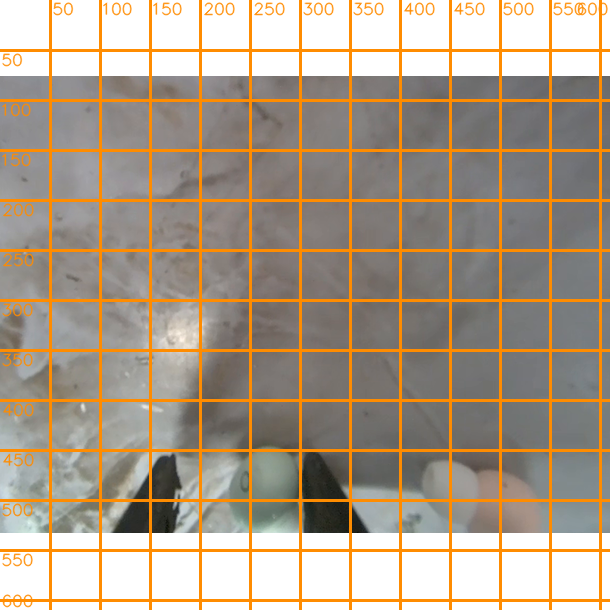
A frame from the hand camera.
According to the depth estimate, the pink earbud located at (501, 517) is 8.8 centimetres from the camera.
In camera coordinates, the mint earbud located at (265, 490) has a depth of 9.2 centimetres.
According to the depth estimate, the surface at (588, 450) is 9.5 centimetres from the camera.
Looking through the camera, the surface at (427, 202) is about 7.1 centimetres away.
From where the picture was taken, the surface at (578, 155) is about 6.8 centimetres away.
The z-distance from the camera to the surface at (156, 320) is 8.3 centimetres.
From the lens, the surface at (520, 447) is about 9.5 centimetres away.
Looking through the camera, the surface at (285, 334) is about 8.4 centimetres away.
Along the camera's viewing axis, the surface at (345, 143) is 6.7 centimetres out.
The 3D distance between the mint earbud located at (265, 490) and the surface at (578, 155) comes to 9.2 centimetres.
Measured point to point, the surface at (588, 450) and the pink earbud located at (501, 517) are 2.5 centimetres apart.
